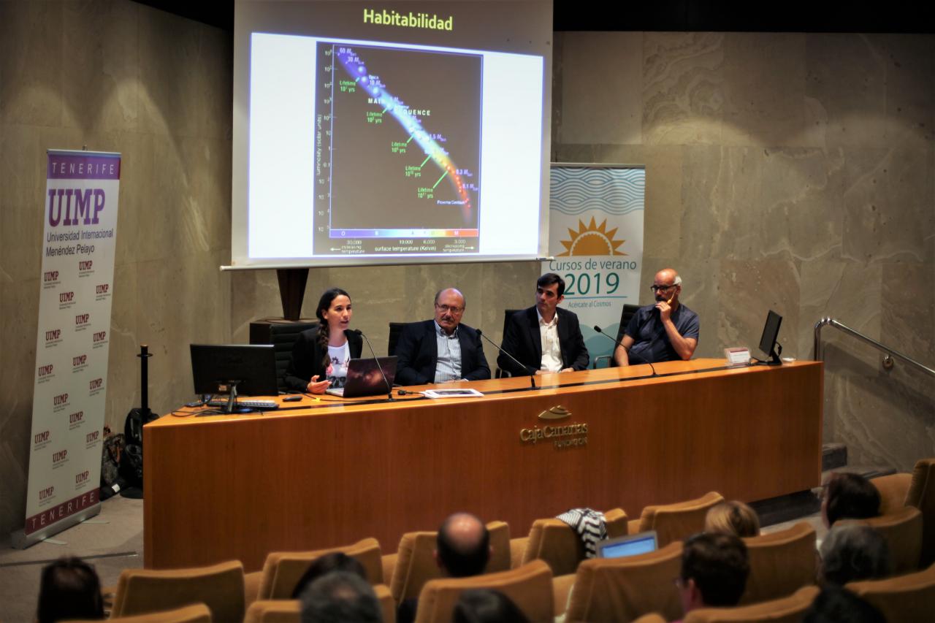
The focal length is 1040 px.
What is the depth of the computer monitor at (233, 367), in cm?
439.8
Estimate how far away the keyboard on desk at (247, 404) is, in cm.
444.5
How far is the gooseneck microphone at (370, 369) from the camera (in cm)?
473.0
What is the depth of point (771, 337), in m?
5.79
